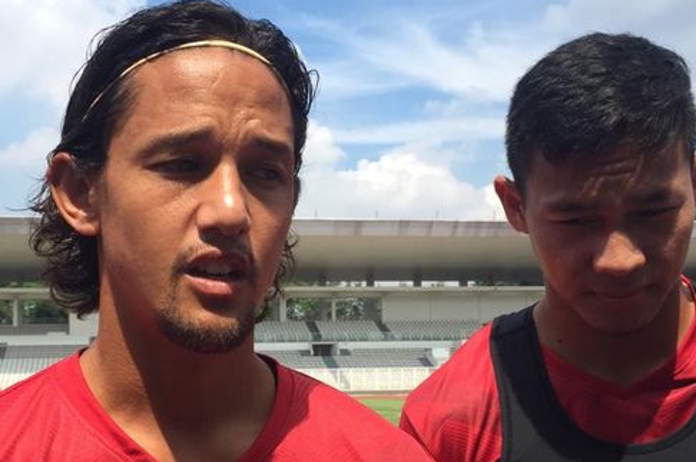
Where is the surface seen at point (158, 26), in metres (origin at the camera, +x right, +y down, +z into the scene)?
(-0.44, -0.48, 1.98)

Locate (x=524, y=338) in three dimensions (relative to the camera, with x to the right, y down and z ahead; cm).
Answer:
(50, 30, 234)

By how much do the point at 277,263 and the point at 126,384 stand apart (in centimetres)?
43

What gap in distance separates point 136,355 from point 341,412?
48cm

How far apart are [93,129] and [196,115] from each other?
0.31 meters

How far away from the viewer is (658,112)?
2.06 metres

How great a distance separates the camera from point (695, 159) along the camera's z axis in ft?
7.23

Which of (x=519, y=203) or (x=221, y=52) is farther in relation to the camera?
(x=519, y=203)

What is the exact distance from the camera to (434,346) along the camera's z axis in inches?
1547

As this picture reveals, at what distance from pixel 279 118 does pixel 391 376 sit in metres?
32.5

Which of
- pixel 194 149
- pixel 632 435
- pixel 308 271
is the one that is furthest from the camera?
pixel 308 271

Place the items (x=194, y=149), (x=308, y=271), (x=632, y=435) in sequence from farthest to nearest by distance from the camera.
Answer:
(x=308, y=271)
(x=632, y=435)
(x=194, y=149)

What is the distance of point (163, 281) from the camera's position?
1739 millimetres

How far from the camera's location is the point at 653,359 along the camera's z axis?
2.19 m

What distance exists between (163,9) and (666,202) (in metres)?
1.28

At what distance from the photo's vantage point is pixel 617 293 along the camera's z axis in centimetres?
202

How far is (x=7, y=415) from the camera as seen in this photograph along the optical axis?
1776 mm

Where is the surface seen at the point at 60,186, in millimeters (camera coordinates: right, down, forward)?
(-682, -105, 2024)

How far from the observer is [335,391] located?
6.69ft

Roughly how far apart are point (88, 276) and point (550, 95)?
4.29 feet

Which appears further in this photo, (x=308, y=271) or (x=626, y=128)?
(x=308, y=271)

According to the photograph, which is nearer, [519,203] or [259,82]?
[259,82]

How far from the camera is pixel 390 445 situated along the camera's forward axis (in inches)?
74.2
